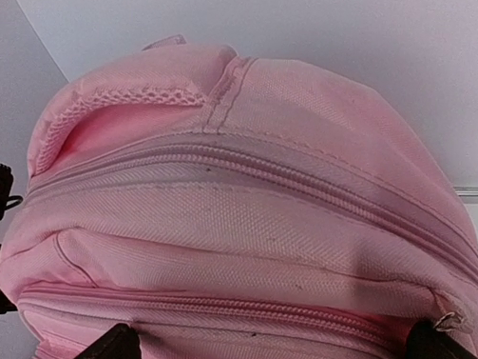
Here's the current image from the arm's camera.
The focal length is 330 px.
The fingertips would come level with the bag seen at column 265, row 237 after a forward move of 1.0 cm.
